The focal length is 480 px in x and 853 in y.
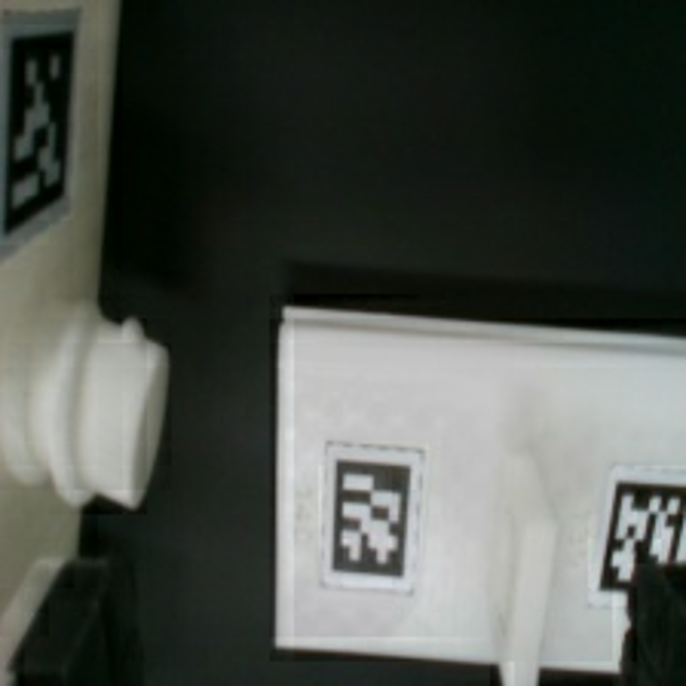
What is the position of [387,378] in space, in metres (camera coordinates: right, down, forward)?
(0.010, 0.006, 0.125)

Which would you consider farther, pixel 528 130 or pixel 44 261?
pixel 528 130

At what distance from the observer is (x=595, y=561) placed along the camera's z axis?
135mm

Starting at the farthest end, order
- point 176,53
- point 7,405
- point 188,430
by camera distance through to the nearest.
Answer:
point 188,430 > point 176,53 > point 7,405

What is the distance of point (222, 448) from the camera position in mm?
142

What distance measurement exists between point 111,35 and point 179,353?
0.159ft

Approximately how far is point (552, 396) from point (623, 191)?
0.116ft

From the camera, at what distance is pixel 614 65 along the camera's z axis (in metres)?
0.121

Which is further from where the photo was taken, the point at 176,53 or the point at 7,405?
the point at 176,53

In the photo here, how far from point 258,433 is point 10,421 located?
2.42 inches

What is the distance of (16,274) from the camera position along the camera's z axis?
0.092 m

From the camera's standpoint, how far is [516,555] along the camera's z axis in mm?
117

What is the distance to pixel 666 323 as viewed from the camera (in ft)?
0.440

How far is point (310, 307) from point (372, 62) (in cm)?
3.9

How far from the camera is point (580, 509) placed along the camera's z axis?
0.432 ft

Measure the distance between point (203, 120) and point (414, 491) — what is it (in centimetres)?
7.8

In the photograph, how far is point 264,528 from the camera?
147 millimetres

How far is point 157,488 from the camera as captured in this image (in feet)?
0.473

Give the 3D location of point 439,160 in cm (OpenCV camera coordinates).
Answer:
(2.4, -2.6, 12.5)

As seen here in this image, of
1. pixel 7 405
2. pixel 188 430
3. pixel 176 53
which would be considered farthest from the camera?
pixel 188 430

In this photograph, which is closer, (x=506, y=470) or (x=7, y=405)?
(x=7, y=405)

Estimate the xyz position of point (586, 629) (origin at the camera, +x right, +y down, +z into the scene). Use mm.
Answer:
(69, 47, 140)

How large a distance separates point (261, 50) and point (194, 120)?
2.0 cm
